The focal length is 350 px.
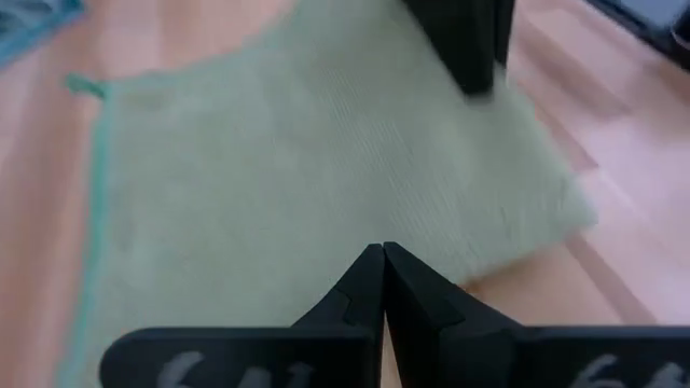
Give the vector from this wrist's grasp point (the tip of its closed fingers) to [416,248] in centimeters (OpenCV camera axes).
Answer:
(1.9, 0.3, 4.0)

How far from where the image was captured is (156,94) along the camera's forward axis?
0.744 ft

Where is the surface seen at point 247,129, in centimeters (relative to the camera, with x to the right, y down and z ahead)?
(-5.8, -3.9, 20.1)

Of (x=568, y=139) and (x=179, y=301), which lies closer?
(x=179, y=301)

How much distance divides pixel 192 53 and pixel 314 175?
156mm

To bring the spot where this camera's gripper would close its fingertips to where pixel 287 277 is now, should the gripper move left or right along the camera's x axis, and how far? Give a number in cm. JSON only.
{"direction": "left", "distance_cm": 3.6}

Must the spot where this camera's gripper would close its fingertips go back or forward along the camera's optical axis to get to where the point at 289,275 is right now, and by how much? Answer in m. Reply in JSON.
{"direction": "forward", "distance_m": 0.040}

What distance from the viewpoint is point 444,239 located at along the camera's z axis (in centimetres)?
14.8

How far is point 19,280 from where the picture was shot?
157mm

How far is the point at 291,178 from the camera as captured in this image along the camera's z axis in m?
0.178

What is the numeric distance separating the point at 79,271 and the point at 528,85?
0.869ft

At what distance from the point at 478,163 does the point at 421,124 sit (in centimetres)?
3.6

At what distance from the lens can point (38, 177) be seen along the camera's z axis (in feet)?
0.628

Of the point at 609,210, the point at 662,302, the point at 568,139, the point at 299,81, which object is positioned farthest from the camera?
the point at 299,81

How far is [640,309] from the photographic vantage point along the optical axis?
138 millimetres

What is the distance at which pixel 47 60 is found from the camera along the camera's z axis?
0.842 feet

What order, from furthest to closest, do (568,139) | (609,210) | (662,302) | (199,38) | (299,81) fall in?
(199,38), (299,81), (568,139), (609,210), (662,302)

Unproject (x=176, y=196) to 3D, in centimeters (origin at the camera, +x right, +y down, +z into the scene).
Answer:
(-8.8, -0.1, 17.8)

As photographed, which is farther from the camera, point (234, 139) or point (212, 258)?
point (234, 139)

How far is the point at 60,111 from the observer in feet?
0.730

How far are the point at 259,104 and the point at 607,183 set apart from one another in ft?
0.638

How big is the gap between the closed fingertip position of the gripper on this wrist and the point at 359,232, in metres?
0.049

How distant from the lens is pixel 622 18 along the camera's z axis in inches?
9.98

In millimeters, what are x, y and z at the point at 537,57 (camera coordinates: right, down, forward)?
(128, -95, 234)

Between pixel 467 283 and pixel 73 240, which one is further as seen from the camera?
pixel 73 240

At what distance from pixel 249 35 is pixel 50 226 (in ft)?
0.596

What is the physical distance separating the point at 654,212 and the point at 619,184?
0.062ft
